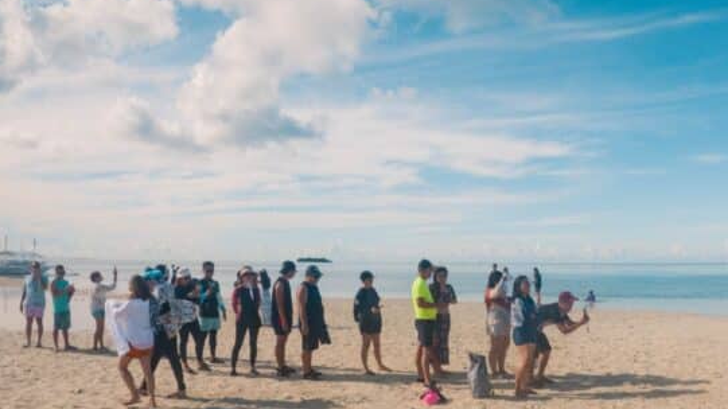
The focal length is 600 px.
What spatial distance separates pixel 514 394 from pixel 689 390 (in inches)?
119

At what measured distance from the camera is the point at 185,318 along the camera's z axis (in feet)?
34.4

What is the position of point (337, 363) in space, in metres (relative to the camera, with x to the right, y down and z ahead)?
(-0.50, 3.44, 12.92)

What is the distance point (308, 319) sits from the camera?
35.2 feet

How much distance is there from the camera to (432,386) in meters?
9.39

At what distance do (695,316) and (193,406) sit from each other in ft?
68.5

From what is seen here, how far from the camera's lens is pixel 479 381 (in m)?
9.24

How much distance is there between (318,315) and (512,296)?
3.47 m

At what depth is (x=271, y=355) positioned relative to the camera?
47.4 ft

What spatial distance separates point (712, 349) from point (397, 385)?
8476 millimetres

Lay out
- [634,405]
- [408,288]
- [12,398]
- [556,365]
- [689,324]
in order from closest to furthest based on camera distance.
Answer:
[634,405], [12,398], [556,365], [689,324], [408,288]

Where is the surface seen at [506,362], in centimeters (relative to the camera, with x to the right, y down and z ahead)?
(310, 344, 1248)

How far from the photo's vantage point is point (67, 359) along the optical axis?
45.0 feet

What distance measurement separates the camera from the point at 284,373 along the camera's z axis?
1145 centimetres

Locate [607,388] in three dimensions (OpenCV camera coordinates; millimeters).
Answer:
(4232, 3202, 9706)

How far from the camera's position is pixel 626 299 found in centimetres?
4035

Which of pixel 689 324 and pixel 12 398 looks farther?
pixel 689 324

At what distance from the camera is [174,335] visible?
9.44 meters

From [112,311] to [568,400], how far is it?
22.4 ft

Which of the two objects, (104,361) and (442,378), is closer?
(442,378)

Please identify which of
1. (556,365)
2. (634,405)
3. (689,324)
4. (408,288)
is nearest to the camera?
(634,405)

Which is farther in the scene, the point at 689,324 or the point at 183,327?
the point at 689,324

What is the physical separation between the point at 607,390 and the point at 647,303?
30322mm
